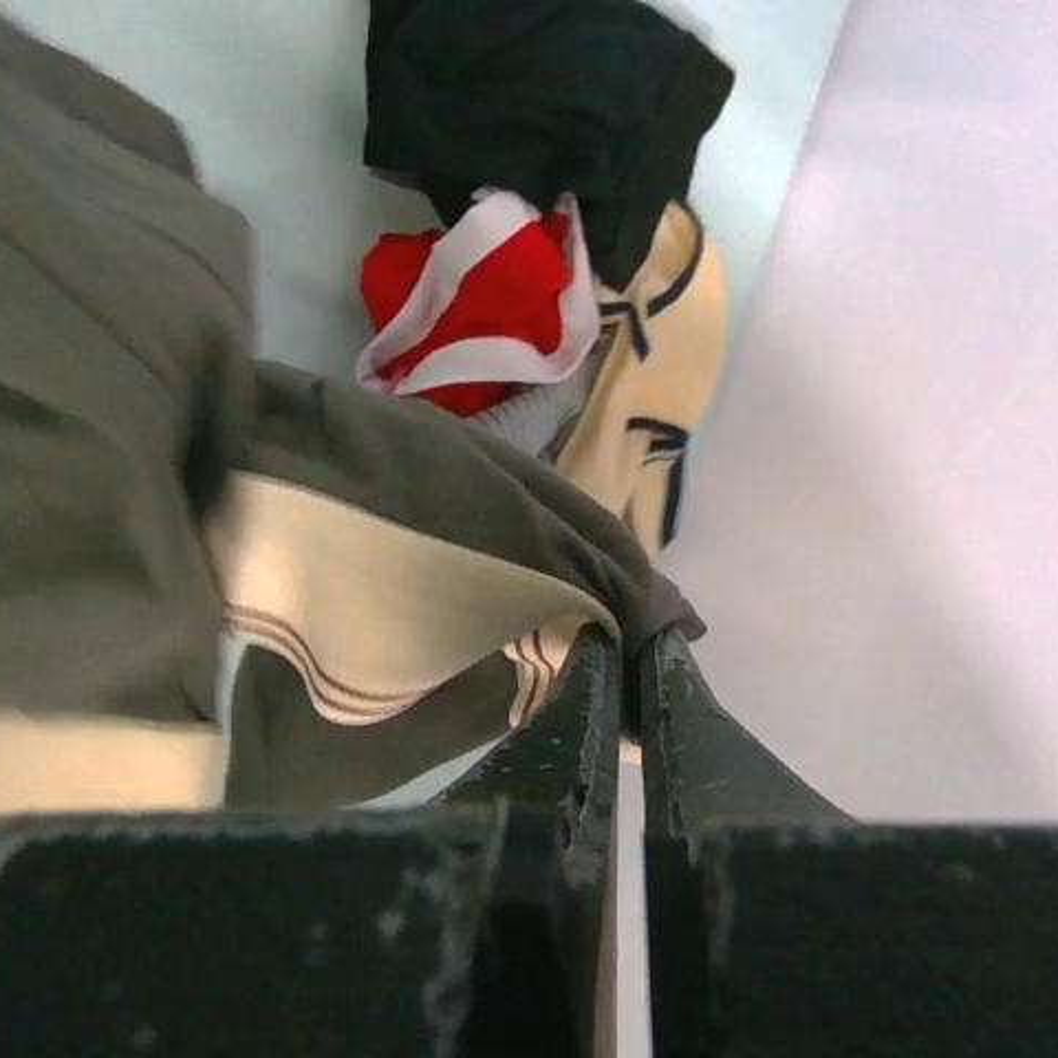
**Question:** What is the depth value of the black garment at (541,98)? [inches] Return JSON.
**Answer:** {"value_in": 15.9}

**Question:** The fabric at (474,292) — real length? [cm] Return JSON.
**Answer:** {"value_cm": 11.0}

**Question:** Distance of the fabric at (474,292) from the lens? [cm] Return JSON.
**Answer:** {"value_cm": 39.8}

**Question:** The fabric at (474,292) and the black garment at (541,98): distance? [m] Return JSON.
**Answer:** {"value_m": 0.090}

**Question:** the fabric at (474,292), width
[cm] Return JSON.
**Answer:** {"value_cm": 7.1}

